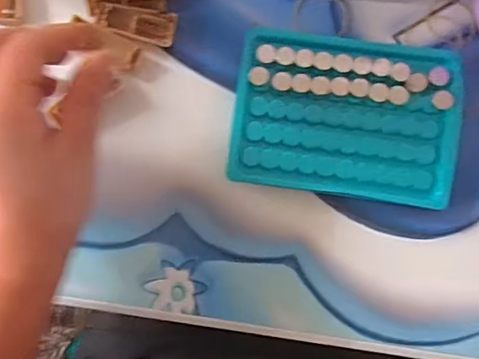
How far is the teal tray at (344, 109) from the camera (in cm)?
30.9
